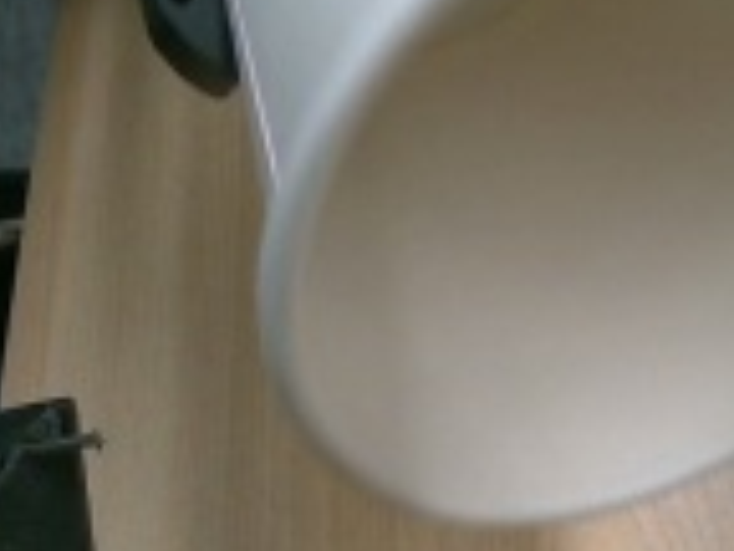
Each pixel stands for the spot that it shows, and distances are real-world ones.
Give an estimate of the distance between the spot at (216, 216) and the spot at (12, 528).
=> Just about 0.21m.
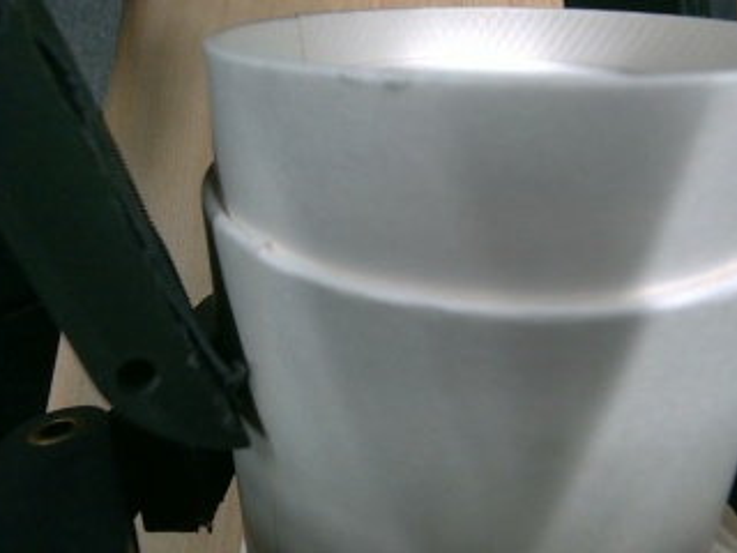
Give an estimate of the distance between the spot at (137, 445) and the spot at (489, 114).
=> Just about 0.06m.
